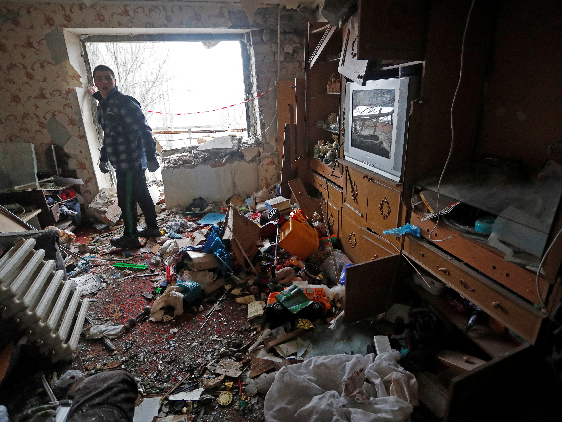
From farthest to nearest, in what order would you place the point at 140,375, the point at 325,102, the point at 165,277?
the point at 325,102, the point at 165,277, the point at 140,375

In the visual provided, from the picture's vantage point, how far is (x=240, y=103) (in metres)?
3.72

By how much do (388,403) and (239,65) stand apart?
380 cm

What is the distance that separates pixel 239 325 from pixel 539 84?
2.04 m

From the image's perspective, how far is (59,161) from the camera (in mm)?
3528

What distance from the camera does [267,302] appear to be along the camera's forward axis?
6.46 ft

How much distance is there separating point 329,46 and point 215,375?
2621 mm

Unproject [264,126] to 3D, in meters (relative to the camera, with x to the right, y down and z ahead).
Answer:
(-0.21, -1.08, 3.83)

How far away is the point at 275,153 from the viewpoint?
397cm

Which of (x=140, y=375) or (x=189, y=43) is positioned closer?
(x=140, y=375)

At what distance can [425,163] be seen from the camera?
5.23ft

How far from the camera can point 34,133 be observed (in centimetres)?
342

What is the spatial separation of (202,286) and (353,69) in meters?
1.86

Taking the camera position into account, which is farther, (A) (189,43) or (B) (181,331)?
(A) (189,43)

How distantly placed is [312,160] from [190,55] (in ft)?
9.82

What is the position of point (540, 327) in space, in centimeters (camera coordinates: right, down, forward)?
(88, 39, 99)

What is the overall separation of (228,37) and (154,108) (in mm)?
2385

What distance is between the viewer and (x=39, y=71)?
3.23 metres

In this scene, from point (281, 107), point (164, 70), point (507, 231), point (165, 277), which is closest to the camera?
point (507, 231)

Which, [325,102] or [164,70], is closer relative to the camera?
[325,102]

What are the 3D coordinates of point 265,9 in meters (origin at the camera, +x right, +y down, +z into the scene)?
(-0.17, -2.29, 3.38)

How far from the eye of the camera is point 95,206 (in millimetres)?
3594

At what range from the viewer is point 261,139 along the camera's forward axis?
3.91 metres
